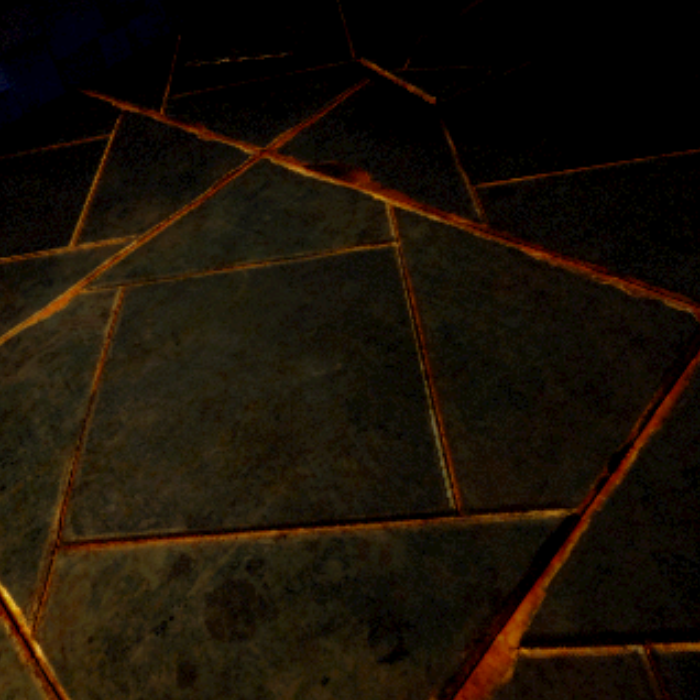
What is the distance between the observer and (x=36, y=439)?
321cm

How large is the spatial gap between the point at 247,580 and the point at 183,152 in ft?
10.4

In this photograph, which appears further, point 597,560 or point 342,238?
point 342,238

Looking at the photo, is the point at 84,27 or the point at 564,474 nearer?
the point at 564,474

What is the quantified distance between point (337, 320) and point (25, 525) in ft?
5.39

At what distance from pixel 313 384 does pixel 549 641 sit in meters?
1.27

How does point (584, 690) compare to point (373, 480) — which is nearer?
point (584, 690)

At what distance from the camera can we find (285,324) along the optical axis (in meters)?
3.50

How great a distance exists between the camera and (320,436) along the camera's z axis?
304cm

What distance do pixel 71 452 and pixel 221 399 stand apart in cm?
71

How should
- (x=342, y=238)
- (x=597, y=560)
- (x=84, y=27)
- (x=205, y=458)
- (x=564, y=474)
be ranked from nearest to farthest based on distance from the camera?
(x=597, y=560)
(x=564, y=474)
(x=205, y=458)
(x=342, y=238)
(x=84, y=27)

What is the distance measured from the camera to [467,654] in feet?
8.08

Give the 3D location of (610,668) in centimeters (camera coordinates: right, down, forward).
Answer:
(71, 87, 241)

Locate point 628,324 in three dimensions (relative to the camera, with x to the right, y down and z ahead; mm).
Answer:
(1132, -142, 3244)

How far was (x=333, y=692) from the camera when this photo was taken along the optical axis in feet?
7.95

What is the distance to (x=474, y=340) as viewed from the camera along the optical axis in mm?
3285

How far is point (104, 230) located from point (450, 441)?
8.45 feet

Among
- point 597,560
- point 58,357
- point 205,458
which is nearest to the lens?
point 597,560

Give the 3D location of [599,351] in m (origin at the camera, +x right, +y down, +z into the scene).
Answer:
(0.99, -0.03, 3.17)

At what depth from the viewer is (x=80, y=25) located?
226 inches

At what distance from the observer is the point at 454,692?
2.40 m

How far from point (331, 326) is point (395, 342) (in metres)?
0.32

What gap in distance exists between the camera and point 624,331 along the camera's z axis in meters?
3.22
